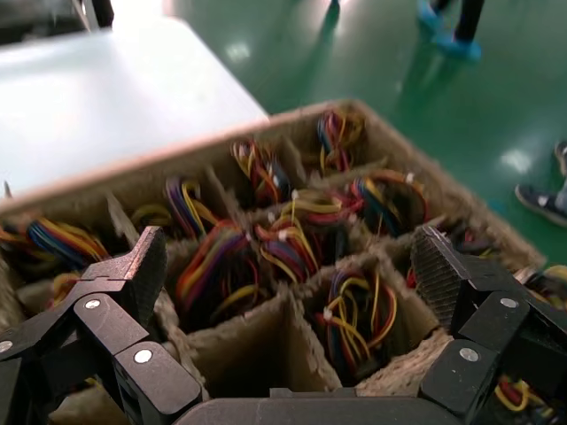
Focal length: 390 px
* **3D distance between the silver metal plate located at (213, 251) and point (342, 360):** can't see any silver metal plate
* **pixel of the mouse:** not in this picture
